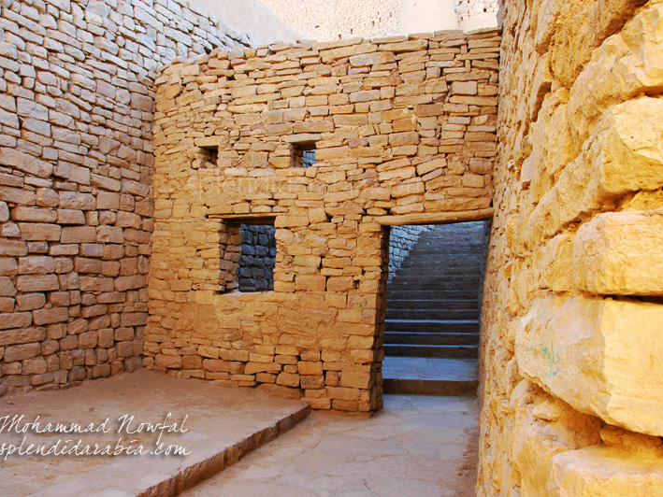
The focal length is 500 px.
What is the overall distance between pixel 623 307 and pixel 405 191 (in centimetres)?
449

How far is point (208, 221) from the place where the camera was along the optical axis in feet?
19.7

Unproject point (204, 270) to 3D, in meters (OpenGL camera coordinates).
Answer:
(-1.52, -0.26, -5.96)

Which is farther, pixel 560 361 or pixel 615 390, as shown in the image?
pixel 560 361

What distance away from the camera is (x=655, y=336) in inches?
29.8

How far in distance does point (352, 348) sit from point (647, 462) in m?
4.58

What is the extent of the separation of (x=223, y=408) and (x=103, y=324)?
1.89 meters

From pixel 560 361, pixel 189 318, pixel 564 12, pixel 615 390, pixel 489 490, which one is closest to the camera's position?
pixel 615 390

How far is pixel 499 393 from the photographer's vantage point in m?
2.01

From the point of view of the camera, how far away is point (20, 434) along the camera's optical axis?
13.1ft

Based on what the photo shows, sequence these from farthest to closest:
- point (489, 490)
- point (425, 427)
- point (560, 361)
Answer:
point (425, 427) → point (489, 490) → point (560, 361)

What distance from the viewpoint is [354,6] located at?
15.3 meters

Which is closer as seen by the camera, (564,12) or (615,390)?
(615,390)

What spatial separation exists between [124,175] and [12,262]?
168 centimetres

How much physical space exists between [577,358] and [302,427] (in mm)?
4472

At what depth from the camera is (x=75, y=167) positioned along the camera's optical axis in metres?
5.53

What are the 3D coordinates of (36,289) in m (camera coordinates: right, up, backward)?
(-3.04, -0.42, -5.12)

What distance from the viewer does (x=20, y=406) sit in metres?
4.67

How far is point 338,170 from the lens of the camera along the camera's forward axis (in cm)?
546

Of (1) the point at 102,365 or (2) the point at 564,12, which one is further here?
(1) the point at 102,365

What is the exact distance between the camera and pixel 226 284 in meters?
6.03

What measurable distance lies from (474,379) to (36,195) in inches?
213

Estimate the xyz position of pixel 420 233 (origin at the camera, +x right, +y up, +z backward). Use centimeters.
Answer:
(201, 35, -1134)
